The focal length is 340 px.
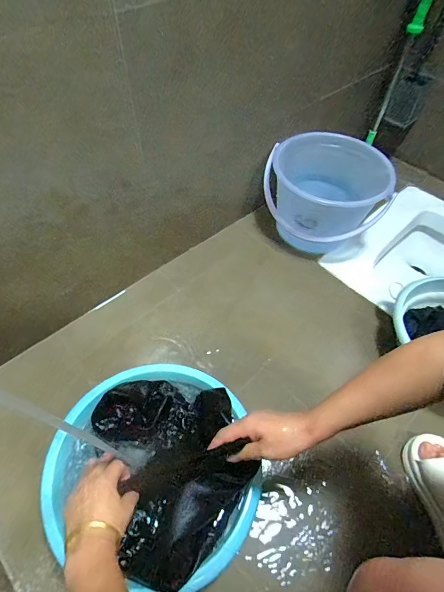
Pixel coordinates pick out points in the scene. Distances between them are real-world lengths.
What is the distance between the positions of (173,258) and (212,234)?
0.136m

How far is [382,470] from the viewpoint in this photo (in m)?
0.653

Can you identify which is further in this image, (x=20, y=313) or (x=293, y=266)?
(x=293, y=266)

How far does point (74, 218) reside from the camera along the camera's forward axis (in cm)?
71.3

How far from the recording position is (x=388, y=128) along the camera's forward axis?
1.174 m

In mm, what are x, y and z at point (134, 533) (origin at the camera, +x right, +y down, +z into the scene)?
(-131, 357, 512)

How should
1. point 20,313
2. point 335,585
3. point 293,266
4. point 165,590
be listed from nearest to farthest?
1. point 165,590
2. point 335,585
3. point 20,313
4. point 293,266

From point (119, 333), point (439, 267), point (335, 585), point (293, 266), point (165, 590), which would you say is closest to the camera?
point (165, 590)

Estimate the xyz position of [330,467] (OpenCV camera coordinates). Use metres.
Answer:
(0.210, 0.332, 0.666)

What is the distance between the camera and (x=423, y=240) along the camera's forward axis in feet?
3.704

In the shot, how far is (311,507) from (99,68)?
0.831m

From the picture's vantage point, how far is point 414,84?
3.289 ft

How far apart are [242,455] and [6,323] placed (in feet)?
1.888

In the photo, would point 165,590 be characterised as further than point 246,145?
No

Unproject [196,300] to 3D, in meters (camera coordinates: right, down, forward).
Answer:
(-0.067, 0.012, 0.883)

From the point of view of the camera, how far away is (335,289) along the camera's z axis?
0.937 m

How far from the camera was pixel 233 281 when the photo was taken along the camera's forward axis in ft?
3.079

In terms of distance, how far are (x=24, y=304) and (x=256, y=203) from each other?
2.084ft

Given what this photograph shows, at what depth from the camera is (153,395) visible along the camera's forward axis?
630 mm

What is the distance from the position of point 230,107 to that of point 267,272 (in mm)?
422

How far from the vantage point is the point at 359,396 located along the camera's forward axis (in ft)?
1.344

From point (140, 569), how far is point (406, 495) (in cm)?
47.2

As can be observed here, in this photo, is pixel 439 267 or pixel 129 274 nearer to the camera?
pixel 129 274
